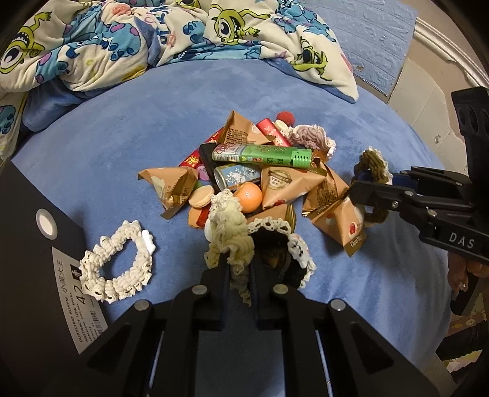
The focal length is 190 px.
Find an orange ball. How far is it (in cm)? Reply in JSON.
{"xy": [249, 193], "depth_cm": 13.6}
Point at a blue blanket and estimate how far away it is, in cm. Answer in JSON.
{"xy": [122, 137], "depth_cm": 22.6}
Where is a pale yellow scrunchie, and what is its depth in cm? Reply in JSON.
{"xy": [230, 232], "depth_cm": 10.7}
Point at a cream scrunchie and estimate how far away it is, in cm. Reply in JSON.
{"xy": [117, 269], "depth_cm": 13.5}
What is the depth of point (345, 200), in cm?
13.2
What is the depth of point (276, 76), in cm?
32.8
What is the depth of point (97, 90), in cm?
31.9
